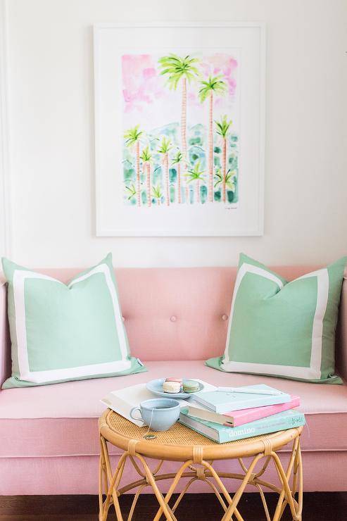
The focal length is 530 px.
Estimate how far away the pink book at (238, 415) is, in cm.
130.0
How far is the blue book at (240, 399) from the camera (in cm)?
133.9
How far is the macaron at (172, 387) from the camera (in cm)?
141.9
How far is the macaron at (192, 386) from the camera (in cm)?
142.8
